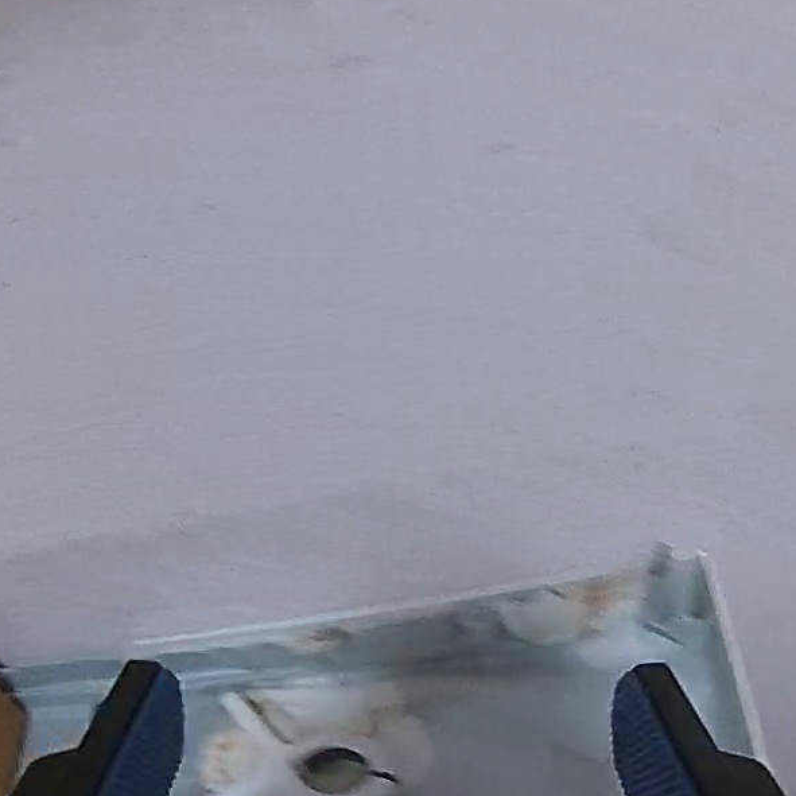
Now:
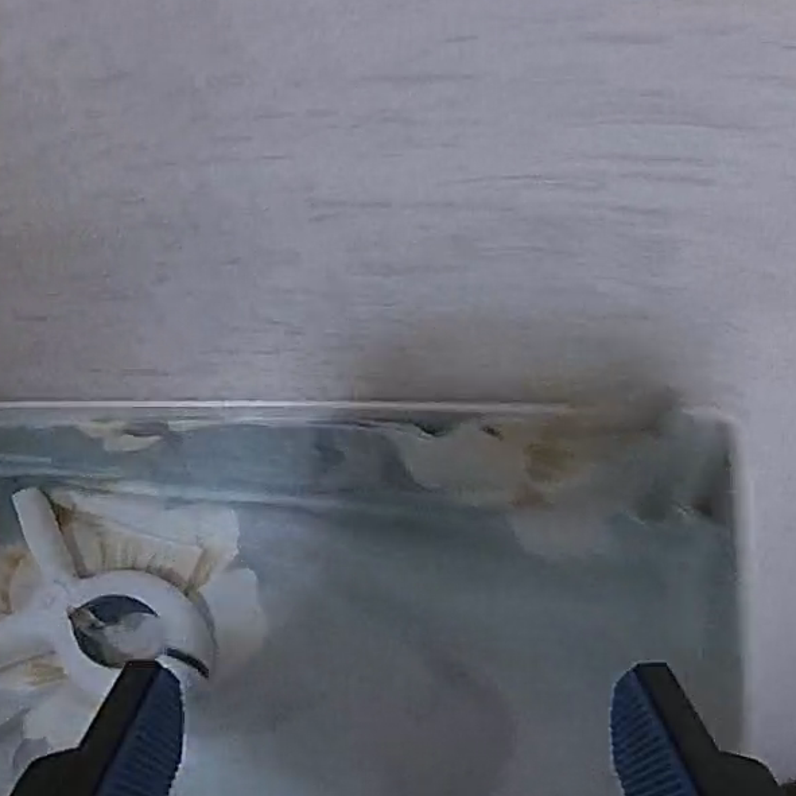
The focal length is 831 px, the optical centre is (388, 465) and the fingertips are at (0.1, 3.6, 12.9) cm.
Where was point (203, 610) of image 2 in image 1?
[387, 746]
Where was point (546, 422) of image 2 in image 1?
[588, 581]
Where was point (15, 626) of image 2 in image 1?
[242, 789]
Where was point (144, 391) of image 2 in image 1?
[314, 610]
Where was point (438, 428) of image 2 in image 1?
[524, 598]
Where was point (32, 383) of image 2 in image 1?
[221, 617]
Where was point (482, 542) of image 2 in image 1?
[565, 666]
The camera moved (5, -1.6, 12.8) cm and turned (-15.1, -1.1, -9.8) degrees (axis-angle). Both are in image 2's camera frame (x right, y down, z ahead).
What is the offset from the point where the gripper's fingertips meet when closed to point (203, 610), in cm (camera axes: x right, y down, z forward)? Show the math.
Same point in image 1: (387, 746)
Lens distortion: small
Without the rotation = (387, 746) rotated by (15.1, 1.1, 9.8) degrees = (375, 515)
Disparity in x = 375 - 203 = 172 px
Pixels from centre = 375 - 388 = -13 px
Depth = (focal length × move right - pixels from centre × move ahead) / disparity = (831 × 5 - (-13) × 12.8) / 172 = (4155 - (-166.4)) / 172 = 4321.4 / 172 = 25.1 cm
Right of the camera ≈ -5.8 cm
Down from the camera ≈ 4.5 cm
Offset = (right, down, depth) - fingertips = (-5.8, 4.5, 25.1) - (0.1, 3.6, 12.9) = (-5.9, 0.9, 12.2) cm
Would closing now pinch that exact spot? no
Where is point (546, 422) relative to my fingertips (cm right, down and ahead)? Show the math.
Same point in image 1: (588, 581)
Lens distortion: too large to triangulate
Estimated depth ≈ 22.1 cm
Right of the camera = (x - centre x) × depth / focal length = (546 - 388) × 22.1 / 831 = 4.2 cm
Down from the camera = (y - centre y) × depth / focal length = (422 - 465) × 22.1 / 831 = -1.1 cm
Offset = (right, down, depth) - fingertips = (4.2, -1.1, 22.1) - (0.1, 3.6, 12.9) = (4.1, -4.7, 9.2) cm
Would closing now pinch that exact spot? no
